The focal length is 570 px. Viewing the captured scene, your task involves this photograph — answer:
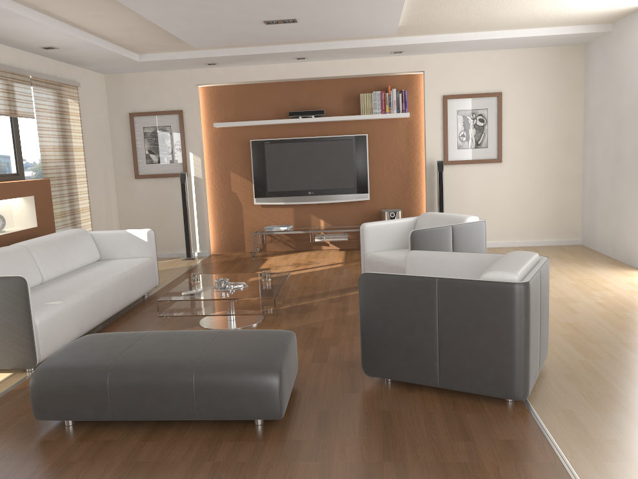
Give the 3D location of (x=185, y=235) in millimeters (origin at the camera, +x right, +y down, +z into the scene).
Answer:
(-1788, -47, 7645)

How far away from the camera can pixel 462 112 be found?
7.34m

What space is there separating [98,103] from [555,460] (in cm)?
688

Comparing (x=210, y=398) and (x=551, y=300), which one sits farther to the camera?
(x=551, y=300)

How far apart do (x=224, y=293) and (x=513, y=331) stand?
90.5 inches

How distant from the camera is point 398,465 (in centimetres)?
245

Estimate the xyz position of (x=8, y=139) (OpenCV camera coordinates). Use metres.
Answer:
(-3.23, -1.04, 5.93)

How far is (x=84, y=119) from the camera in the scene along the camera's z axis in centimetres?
706

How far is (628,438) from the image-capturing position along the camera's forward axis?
259 cm

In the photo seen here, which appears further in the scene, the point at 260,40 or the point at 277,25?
the point at 260,40

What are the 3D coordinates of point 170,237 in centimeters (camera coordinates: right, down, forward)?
(-205, -3, 790)

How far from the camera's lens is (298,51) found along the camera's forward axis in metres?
6.62

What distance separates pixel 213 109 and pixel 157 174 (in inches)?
46.1

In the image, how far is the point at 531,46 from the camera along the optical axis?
7.04 m

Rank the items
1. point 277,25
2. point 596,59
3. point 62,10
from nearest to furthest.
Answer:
point 62,10
point 277,25
point 596,59

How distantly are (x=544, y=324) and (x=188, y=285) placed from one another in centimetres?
279

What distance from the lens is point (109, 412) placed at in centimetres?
283

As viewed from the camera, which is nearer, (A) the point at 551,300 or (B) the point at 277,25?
(A) the point at 551,300

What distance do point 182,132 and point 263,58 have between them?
1.54 meters

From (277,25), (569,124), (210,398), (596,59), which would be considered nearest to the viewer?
(210,398)

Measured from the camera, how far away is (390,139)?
7714 millimetres

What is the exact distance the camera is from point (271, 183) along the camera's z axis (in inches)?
309

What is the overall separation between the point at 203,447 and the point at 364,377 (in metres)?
1.10
